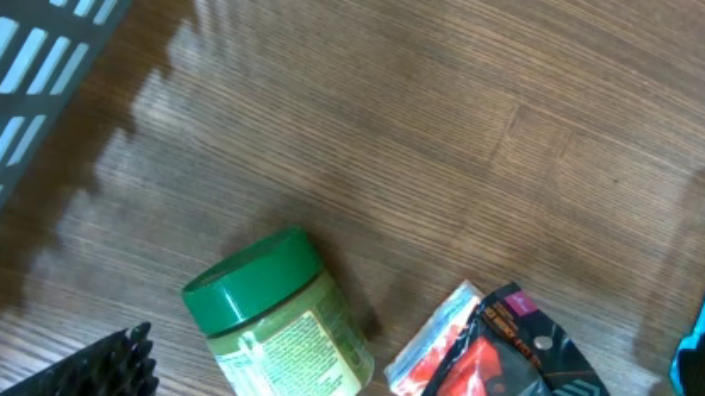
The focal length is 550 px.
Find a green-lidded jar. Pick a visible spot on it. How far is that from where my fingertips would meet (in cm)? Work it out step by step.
Where the fingertips would meet: pixel (410, 365), depth ≈ 9.5 cm
Green-lidded jar: pixel (266, 303), depth ≈ 24.4 cm
Forward = object depth − fingertip depth = 24.4 − 9.5 = 14.9 cm
Right of the fingertips ≈ -6.5 cm
Down from the fingertips ≈ 2.5 cm
Total distance = √(forward² + right² + down²) = √(14.9² + (-6.5)² + 2.5²) = 16.4 cm
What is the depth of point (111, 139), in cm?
29.0
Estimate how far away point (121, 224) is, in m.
0.293
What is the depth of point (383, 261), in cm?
31.8
